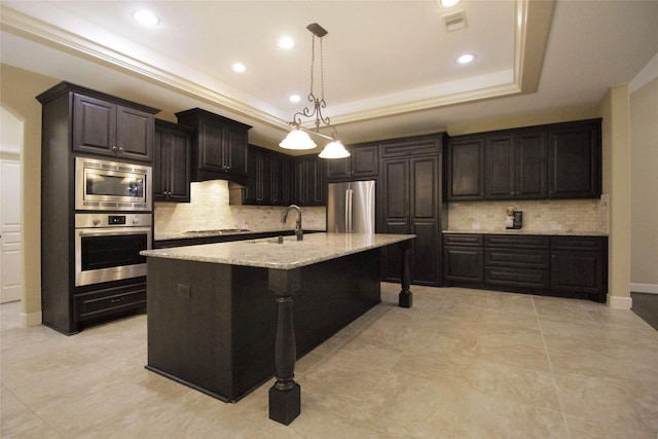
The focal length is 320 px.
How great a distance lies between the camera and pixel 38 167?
328 centimetres

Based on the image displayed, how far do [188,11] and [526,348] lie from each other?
3.98 meters

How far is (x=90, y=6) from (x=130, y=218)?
1.92 m

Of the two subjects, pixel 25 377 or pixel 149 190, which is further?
pixel 149 190

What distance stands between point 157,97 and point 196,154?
82 centimetres

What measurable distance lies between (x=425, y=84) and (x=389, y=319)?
9.93ft

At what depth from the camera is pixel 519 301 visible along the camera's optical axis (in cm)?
411

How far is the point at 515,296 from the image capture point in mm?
4383

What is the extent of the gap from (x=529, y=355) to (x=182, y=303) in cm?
262

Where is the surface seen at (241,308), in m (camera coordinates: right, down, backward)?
(-0.54, 0.55, -1.95)

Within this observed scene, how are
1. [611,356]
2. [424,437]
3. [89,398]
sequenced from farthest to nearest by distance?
1. [611,356]
2. [89,398]
3. [424,437]

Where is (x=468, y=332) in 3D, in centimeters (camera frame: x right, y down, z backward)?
(131, 106, -301)

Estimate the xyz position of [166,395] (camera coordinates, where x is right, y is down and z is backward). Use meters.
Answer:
(-1.00, 1.08, -1.96)

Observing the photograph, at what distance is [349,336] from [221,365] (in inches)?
51.6

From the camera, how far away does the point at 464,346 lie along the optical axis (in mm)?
2674

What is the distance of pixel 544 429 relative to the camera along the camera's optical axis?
163 cm

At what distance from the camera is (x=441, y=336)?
2906mm

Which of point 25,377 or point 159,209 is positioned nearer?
point 25,377

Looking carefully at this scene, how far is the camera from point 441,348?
2.65m

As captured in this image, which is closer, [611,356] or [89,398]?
[89,398]

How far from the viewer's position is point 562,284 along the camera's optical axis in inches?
166

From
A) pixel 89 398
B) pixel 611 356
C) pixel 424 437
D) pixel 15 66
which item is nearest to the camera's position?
pixel 424 437

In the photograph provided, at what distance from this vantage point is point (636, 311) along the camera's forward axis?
3.68 metres
